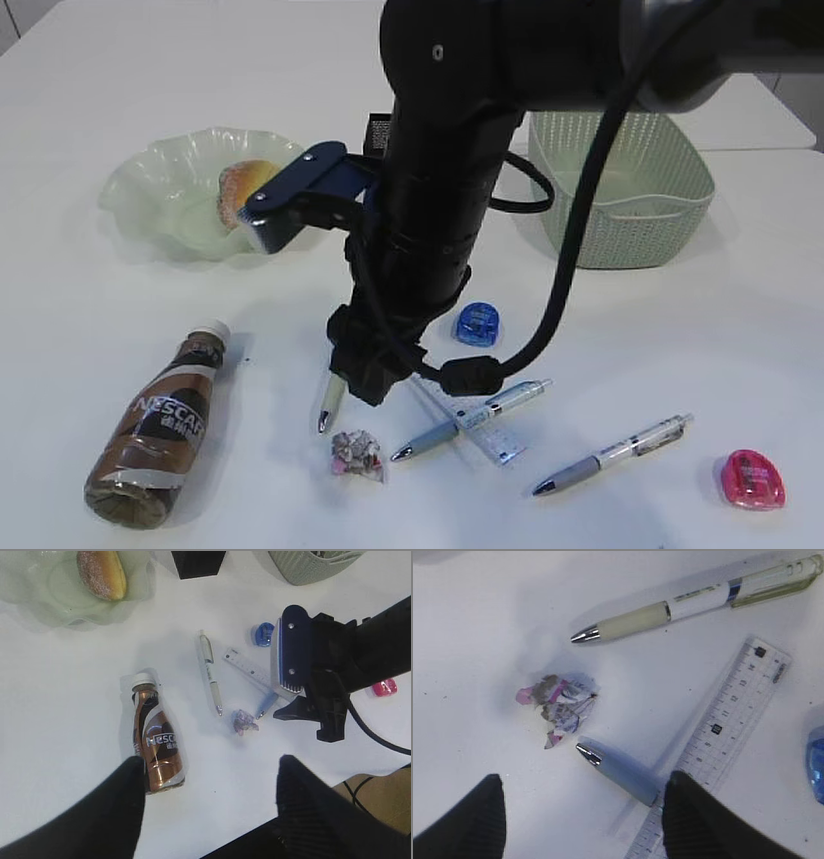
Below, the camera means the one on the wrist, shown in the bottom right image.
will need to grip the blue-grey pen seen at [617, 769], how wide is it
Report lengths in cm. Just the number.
1.3

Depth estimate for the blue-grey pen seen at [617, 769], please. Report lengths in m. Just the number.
0.214

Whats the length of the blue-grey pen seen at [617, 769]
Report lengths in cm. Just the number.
5.4

